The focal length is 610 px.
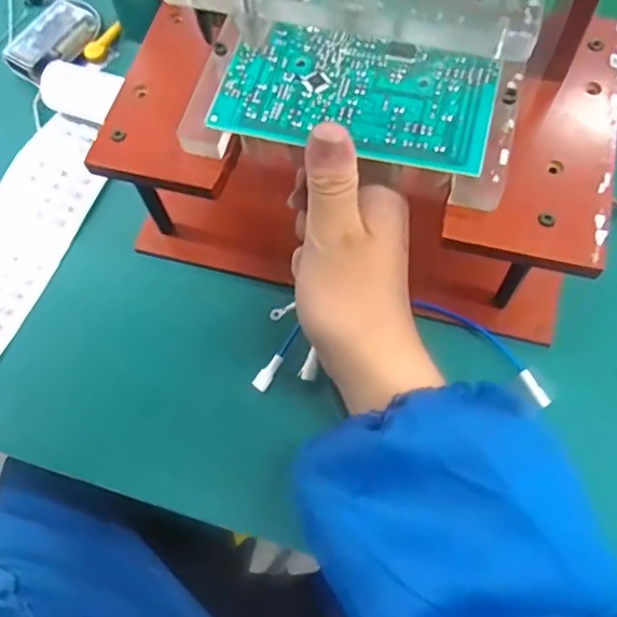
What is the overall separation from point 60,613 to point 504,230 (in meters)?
0.388

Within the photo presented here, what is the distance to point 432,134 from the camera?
27.7 cm

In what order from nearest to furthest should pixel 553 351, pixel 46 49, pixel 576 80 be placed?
1. pixel 576 80
2. pixel 553 351
3. pixel 46 49

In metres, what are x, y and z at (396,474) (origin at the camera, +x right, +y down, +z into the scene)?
(0.034, 0.064, 0.237)

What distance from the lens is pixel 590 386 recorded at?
13.46 inches

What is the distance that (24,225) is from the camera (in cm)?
40.2

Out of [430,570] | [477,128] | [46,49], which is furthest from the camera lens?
[46,49]

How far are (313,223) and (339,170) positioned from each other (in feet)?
0.088

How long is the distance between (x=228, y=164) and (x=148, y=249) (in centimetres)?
11.5

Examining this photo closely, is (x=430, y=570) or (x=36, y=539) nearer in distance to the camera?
(x=430, y=570)

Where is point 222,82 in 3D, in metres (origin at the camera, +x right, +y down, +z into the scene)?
(-0.041, -0.109, 0.294)

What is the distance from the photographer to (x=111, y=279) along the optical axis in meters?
0.387

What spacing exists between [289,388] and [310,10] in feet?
0.644

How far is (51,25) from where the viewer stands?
46.1cm

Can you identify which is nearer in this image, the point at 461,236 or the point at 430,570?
the point at 430,570

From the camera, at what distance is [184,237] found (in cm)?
40.2

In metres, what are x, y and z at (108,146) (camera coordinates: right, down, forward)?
(-0.101, -0.082, 0.310)

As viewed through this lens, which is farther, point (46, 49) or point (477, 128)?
point (46, 49)

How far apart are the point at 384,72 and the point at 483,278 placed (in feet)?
0.457

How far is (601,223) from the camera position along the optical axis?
0.274 m

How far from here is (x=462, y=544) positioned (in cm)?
22.6

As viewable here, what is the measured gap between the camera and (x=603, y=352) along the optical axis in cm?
35.3

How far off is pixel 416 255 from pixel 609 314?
0.118 metres
